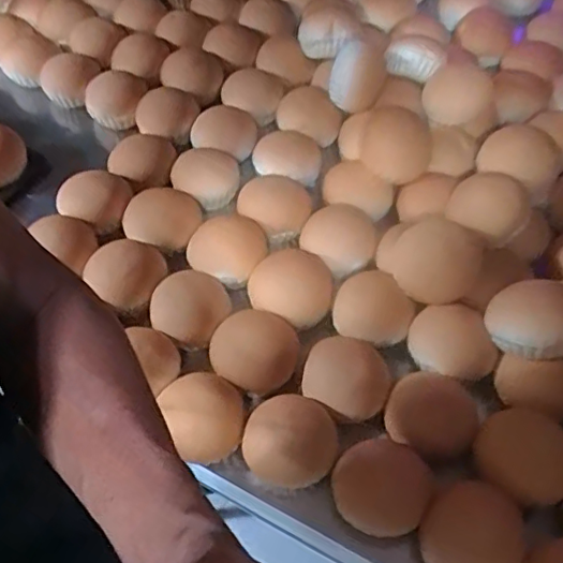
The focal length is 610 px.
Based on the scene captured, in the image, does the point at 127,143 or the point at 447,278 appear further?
the point at 127,143

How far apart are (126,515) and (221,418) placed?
1.001 feet

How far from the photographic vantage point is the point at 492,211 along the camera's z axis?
0.687m

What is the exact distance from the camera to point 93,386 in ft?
1.140

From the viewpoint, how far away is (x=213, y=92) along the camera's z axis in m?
0.912

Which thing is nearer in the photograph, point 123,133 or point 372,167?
point 372,167

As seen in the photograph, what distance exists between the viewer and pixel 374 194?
79.9cm

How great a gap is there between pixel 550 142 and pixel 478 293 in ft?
0.727

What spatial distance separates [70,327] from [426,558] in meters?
0.380

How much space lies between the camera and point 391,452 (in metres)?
0.563

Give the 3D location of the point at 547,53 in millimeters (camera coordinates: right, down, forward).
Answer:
(397, -340, 944)

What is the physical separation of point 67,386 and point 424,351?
0.411 meters

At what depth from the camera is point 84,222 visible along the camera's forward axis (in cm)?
75.6

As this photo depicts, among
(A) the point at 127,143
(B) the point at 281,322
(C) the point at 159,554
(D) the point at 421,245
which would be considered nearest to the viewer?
(C) the point at 159,554

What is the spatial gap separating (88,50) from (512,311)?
726 mm

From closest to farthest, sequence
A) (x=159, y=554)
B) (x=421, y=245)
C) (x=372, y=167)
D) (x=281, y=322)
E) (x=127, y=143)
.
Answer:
(x=159, y=554), (x=281, y=322), (x=421, y=245), (x=372, y=167), (x=127, y=143)

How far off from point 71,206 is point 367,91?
407mm

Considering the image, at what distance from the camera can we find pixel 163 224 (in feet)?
2.330

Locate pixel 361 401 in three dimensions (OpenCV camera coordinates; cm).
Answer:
(8.0, 11.9, 60.5)

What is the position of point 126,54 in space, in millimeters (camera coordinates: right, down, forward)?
(-232, -339, 932)

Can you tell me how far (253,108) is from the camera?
2.896 feet

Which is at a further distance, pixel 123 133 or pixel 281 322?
pixel 123 133

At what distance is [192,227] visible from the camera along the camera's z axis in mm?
727
